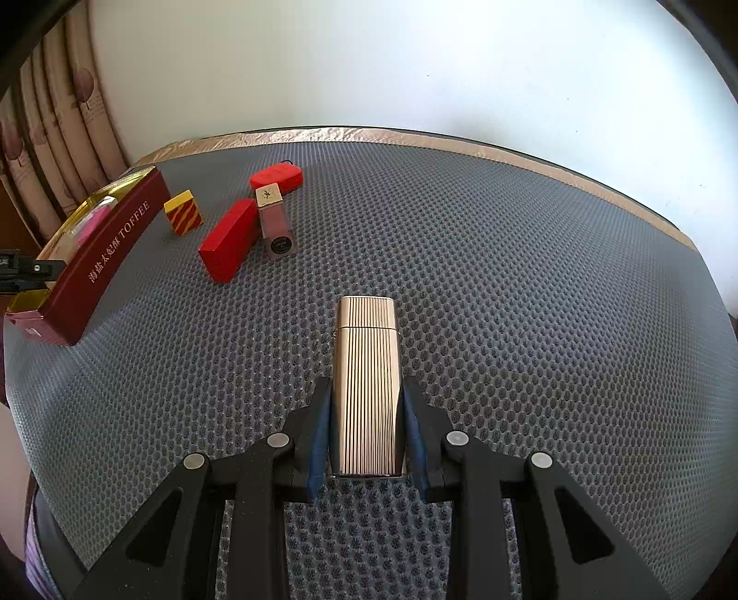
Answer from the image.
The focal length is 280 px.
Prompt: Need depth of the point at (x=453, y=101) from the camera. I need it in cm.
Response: From the lens, the point at (x=453, y=101) is about 33.5 centimeters away.

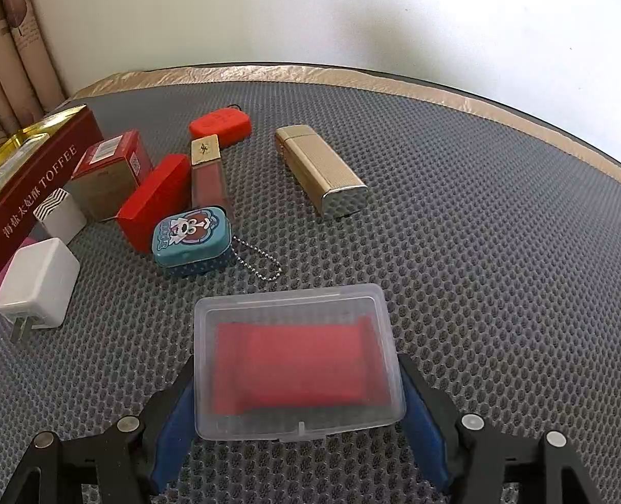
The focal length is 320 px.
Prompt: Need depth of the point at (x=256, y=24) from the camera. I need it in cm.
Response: From the lens, the point at (x=256, y=24) is about 36.6 centimeters away.

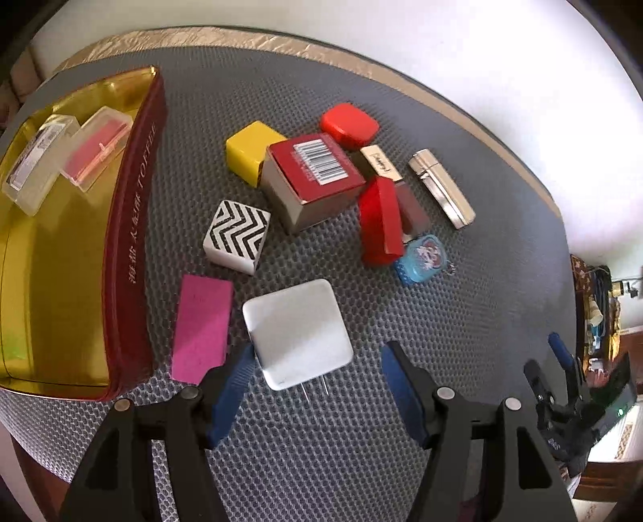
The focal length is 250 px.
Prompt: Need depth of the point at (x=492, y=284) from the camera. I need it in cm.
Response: From the lens, the point at (x=492, y=284) is about 23.7 centimeters away.

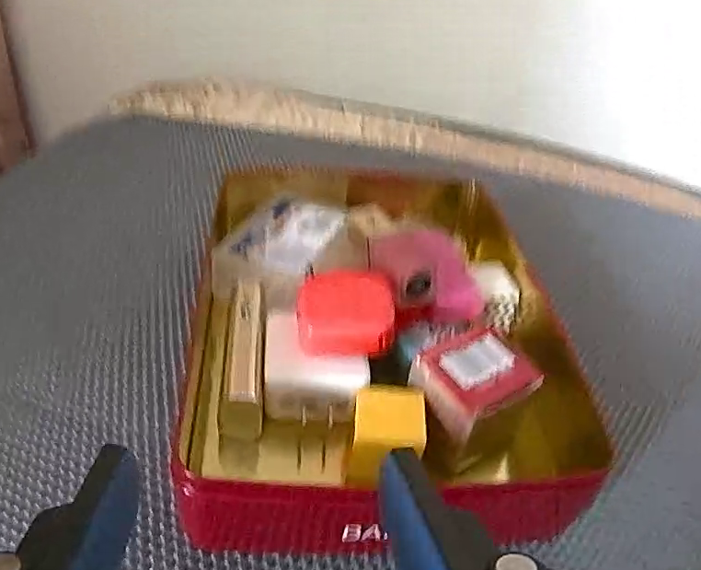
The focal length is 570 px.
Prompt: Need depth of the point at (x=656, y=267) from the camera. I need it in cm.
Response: From the lens, the point at (x=656, y=267) is about 40.0 centimeters away.

